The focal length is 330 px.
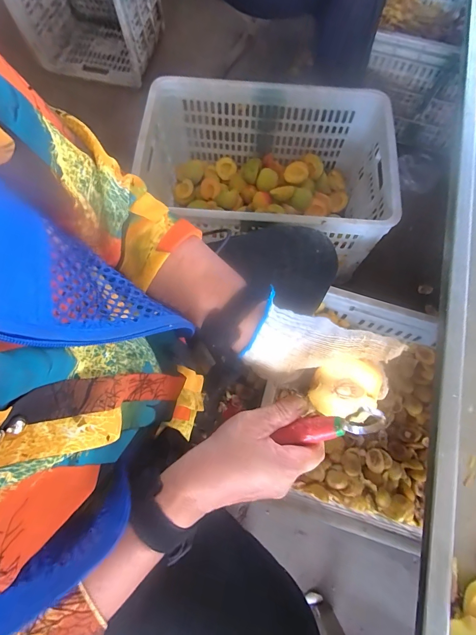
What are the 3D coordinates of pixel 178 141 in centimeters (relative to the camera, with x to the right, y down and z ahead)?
(-15.1, -44.7, 83.1)

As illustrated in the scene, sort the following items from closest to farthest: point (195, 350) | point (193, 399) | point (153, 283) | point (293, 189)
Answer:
point (153, 283)
point (195, 350)
point (193, 399)
point (293, 189)

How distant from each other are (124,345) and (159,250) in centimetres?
8.7

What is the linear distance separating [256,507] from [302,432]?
21.52 inches

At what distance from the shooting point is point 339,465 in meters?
0.548

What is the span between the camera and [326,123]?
787 millimetres

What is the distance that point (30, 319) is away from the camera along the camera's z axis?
0.179 meters

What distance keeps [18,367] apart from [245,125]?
32.43 inches

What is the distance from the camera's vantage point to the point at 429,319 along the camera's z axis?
1.821 ft

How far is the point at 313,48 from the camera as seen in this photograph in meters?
1.032

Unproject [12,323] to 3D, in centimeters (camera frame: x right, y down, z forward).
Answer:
(-11.7, 0.3, 17.0)

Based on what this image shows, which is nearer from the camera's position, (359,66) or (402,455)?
(402,455)

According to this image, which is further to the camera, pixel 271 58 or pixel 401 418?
pixel 271 58

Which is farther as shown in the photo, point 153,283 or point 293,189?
point 293,189

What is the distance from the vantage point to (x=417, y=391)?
2.063 ft

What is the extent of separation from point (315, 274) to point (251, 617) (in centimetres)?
39.1

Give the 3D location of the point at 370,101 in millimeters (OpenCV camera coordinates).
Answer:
(289, -474, 716)

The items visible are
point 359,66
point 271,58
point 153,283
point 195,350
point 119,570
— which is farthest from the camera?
point 271,58

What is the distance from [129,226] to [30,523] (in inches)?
8.82

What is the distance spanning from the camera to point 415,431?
612 mm

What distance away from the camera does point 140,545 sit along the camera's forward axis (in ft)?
0.728

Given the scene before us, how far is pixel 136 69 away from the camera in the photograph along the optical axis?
1.065 m

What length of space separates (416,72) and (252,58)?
579 millimetres
